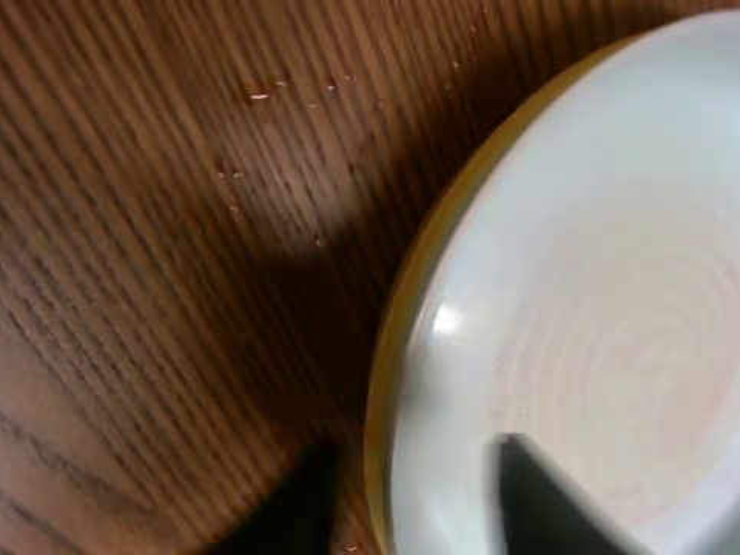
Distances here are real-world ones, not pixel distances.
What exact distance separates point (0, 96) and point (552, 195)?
10.7cm

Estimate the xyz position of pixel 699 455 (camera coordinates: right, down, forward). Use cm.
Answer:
(11.0, 6.0, 15.6)

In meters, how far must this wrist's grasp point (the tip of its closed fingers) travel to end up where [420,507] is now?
0.03

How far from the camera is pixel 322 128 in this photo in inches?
4.27

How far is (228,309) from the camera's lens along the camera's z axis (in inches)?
4.38

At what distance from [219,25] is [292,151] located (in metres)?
0.03

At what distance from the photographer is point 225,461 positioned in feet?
0.39

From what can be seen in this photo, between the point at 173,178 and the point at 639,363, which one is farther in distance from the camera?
the point at 639,363

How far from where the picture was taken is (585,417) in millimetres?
137

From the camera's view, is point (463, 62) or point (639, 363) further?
point (639, 363)

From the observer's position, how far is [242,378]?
0.380 ft

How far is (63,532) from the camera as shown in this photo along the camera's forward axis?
11.1 centimetres

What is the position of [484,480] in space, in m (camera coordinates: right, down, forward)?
(0.030, 0.053, 0.127)

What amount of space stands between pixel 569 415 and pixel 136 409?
0.11 metres

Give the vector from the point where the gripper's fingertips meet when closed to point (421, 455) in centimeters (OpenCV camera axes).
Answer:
(0.3, 0.7, 2.0)

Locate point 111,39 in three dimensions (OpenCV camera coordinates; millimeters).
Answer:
(-46, -42, 94)

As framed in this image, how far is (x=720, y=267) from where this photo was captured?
13.9 centimetres

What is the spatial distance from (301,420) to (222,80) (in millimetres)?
77

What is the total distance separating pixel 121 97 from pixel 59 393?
5.9 cm

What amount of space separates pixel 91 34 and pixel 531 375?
118 mm

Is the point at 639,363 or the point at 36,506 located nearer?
the point at 36,506

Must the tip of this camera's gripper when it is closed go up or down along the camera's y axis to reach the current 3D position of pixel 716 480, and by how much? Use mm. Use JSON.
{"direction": "down", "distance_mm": 36}

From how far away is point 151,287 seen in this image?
0.345 feet

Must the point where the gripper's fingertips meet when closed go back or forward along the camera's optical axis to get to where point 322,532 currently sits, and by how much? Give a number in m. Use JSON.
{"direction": "back", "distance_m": 0.021}

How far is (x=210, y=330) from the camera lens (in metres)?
0.11
